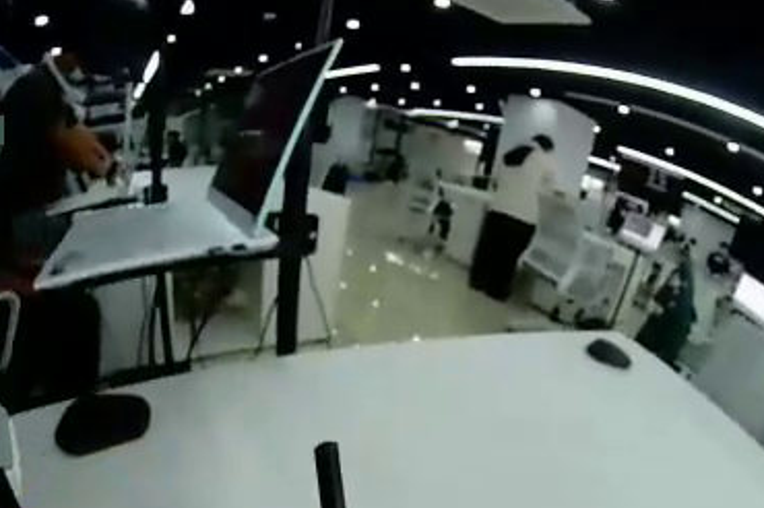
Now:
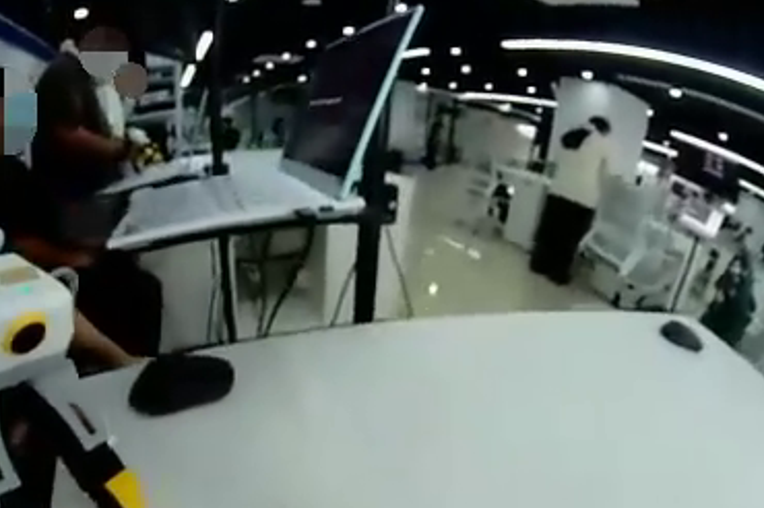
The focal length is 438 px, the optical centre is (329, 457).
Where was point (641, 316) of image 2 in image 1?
[571, 336]
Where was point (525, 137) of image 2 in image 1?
[471, 153]
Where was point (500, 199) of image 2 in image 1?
[442, 215]
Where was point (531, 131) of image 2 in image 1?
[477, 147]
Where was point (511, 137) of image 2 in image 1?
[457, 153]
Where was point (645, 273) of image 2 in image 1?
[583, 288]
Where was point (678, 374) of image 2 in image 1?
[606, 393]
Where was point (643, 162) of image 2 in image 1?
[588, 176]
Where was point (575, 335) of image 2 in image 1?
[497, 359]
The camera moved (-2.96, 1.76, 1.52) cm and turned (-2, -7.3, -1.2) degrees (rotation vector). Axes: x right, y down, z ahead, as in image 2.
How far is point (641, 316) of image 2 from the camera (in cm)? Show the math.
Match in image 1: (571, 336)
Lens distortion: too large to triangulate
Estimated depth ≈ 66.0 cm
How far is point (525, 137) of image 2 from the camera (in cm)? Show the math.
Match in image 1: (471, 153)
Lens distortion: too large to triangulate
Estimated depth ≈ 382.6 cm
